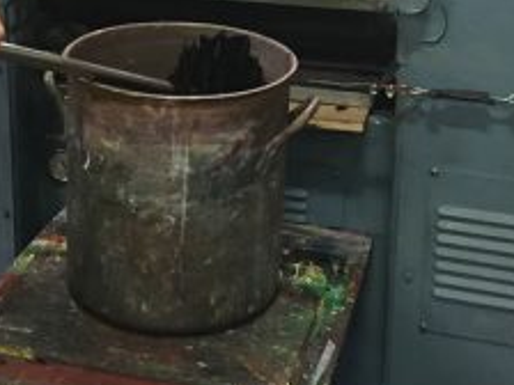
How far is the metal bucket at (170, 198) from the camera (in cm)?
132.6
